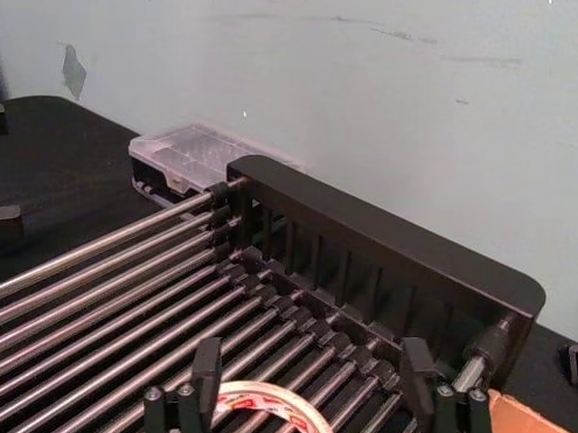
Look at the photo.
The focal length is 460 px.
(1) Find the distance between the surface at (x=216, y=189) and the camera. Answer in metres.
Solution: Around 0.318 m
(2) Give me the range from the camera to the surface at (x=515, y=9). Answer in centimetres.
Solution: Around 26.4 cm
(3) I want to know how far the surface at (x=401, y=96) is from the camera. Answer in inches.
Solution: Around 13.2 in
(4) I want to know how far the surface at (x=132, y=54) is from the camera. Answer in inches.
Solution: Around 21.4 in
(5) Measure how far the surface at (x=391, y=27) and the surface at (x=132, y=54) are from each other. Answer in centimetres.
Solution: Around 34.6 cm
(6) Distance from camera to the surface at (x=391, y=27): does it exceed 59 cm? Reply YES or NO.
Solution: NO
